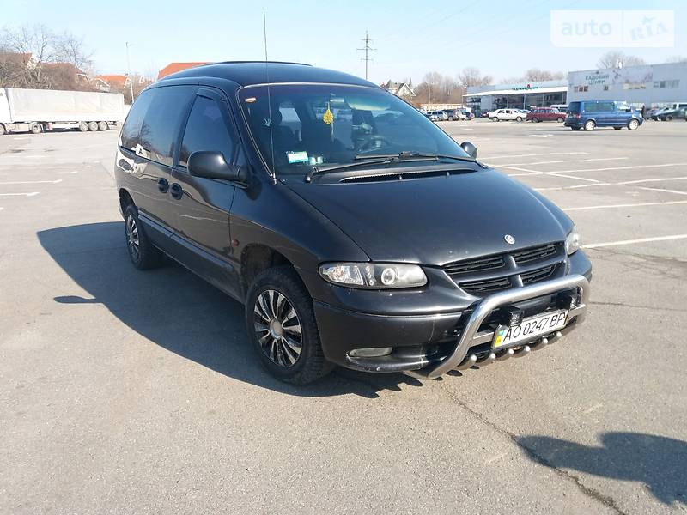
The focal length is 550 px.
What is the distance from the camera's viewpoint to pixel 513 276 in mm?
3041

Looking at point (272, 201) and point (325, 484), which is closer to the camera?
point (325, 484)

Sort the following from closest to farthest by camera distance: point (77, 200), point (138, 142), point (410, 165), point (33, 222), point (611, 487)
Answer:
point (611, 487)
point (410, 165)
point (138, 142)
point (33, 222)
point (77, 200)

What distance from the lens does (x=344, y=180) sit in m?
3.47

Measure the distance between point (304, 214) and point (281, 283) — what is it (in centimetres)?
44

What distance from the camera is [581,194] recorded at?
429 inches

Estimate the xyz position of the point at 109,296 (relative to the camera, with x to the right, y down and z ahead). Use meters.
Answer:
(-2.22, 0.37, 5.23)

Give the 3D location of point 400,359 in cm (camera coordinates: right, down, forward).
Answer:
(31, 55, 296)

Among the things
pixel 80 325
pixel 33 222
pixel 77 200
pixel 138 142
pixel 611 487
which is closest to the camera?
pixel 611 487

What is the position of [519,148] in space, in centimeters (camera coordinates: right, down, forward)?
(716, -441, 2238)

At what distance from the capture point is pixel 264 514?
7.90 ft

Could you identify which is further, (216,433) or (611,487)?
(216,433)

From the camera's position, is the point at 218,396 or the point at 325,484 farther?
the point at 218,396

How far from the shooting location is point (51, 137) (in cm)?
3628

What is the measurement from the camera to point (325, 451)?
2844 millimetres

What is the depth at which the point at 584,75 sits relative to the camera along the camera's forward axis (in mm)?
73438

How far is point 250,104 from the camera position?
390 centimetres

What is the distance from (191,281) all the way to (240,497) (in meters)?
3.44

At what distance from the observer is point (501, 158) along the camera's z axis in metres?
18.7

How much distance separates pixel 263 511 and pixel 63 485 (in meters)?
0.98

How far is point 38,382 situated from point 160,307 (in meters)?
1.43

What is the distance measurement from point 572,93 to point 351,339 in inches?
3240

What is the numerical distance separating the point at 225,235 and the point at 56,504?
1910 mm
